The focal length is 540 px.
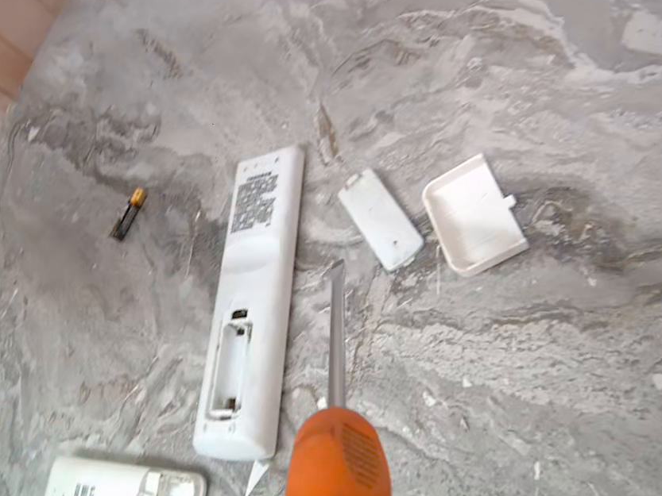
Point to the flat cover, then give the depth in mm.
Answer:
[380, 218], 301 mm

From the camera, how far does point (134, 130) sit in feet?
1.592

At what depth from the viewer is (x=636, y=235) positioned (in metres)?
0.238

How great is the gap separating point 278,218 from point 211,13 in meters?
0.263

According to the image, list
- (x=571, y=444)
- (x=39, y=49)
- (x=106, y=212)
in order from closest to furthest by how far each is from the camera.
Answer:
(x=571, y=444) → (x=106, y=212) → (x=39, y=49)

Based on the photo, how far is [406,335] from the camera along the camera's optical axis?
273 millimetres

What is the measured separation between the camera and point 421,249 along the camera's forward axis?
11.30 inches

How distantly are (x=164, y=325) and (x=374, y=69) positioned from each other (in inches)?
8.52

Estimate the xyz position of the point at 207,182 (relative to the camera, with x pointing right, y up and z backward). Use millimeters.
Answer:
(-94, 46, -402)

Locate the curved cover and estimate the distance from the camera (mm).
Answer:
(475, 214), 275 mm

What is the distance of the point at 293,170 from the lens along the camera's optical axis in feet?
1.113

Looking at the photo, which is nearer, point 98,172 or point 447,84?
point 447,84

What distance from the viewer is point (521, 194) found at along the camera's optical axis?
0.894 ft

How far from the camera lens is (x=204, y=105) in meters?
0.444

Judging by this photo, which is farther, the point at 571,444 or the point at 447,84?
the point at 447,84

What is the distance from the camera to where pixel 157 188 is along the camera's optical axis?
0.433 m

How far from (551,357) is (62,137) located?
51.4 cm

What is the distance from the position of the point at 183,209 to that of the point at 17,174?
28.7cm

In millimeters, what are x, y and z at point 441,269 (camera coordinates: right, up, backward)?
(57, -11, -278)
